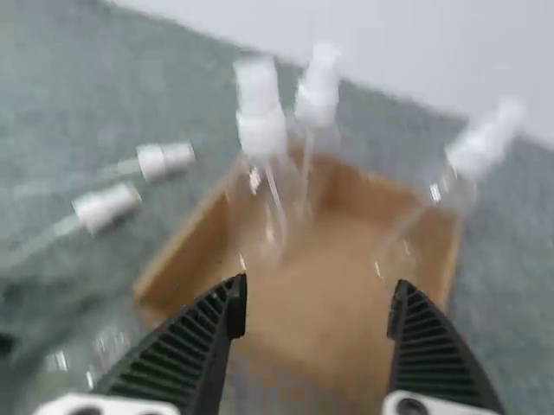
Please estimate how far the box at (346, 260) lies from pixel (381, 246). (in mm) around 33 mm
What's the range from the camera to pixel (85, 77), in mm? around 390 mm
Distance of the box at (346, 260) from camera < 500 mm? yes
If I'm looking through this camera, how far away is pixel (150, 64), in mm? around 416 mm
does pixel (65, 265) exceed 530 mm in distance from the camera no
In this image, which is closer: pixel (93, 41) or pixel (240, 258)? pixel (240, 258)
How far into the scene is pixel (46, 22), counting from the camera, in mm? around 445 mm
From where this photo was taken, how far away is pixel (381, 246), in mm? around 302 mm
